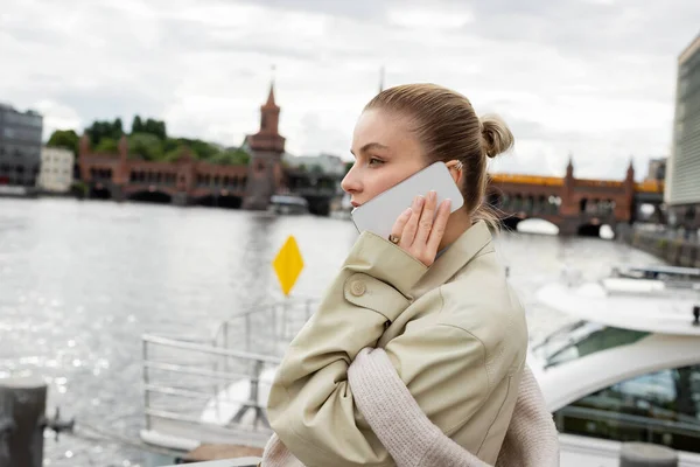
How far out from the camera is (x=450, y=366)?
52.9 inches

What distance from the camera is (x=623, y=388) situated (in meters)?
4.43

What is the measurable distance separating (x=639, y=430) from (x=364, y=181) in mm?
3463

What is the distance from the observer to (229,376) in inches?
269

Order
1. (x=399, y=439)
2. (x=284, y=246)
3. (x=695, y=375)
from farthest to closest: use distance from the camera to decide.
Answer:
(x=284, y=246) > (x=695, y=375) > (x=399, y=439)

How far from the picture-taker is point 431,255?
1470 mm

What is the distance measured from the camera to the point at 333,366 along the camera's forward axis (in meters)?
1.41

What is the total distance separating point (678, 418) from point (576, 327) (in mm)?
755

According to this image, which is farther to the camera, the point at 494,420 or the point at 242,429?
the point at 242,429

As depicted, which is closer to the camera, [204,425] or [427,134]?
[427,134]

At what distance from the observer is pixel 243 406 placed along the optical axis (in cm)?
729

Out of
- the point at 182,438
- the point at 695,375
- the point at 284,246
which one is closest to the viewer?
the point at 695,375

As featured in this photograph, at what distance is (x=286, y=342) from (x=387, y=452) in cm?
918

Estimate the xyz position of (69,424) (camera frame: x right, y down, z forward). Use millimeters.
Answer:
(-1789, 1216, 5996)

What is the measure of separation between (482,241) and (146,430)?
19.2ft

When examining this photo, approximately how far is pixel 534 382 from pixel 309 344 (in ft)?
1.64

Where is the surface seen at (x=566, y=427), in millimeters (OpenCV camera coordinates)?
(1033, 927, 4488)

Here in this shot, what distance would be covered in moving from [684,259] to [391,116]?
172 feet

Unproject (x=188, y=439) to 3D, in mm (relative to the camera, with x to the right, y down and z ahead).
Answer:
(-1144, 1457, 6656)

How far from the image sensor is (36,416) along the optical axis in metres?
5.65

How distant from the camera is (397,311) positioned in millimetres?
1454

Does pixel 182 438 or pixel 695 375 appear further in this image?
pixel 182 438

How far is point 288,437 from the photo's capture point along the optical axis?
1.40m
